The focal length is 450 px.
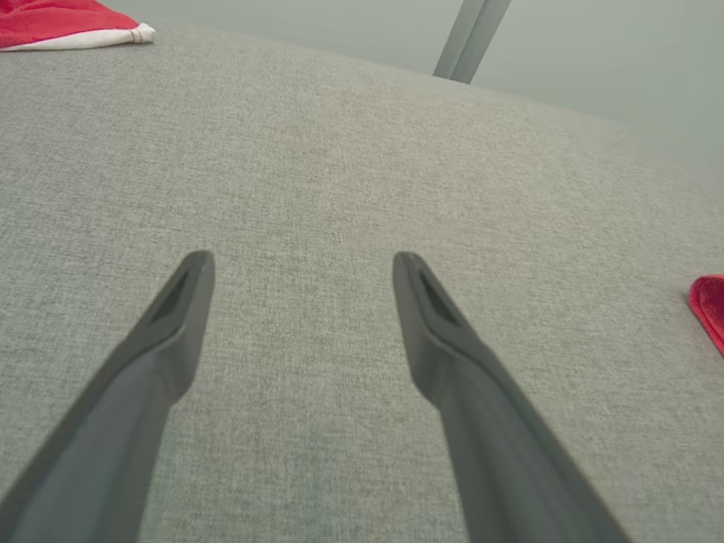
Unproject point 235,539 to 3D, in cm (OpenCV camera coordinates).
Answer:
(-3.5, 7.5, 12.5)

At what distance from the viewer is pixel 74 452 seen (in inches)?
2.26

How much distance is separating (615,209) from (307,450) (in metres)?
0.25

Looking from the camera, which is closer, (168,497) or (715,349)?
(168,497)

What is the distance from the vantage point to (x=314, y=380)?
160mm

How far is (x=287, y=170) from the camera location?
0.23 m

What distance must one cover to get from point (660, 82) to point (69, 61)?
27.78 inches

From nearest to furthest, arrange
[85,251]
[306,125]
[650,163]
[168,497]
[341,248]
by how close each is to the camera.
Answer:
[168,497]
[85,251]
[341,248]
[306,125]
[650,163]

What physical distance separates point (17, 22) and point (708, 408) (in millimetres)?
417

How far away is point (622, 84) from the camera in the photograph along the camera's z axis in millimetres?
636

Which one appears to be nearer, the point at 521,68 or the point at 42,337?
the point at 42,337

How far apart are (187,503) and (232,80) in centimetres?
24.7

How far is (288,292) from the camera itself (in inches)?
7.03

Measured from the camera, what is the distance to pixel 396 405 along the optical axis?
0.17 meters

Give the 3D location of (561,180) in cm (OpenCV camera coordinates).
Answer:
(12.7, -5.9, 30.8)

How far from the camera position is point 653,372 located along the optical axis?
0.710 ft

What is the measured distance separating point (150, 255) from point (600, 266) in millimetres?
225

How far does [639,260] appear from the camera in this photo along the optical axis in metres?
0.27

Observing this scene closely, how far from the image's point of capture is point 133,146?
20.4 cm

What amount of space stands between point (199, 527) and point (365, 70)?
1.070 ft

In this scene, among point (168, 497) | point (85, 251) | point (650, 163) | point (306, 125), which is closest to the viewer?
point (168, 497)

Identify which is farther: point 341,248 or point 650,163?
point 650,163

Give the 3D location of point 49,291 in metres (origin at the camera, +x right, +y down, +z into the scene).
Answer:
(-0.111, 0.008, 0.145)
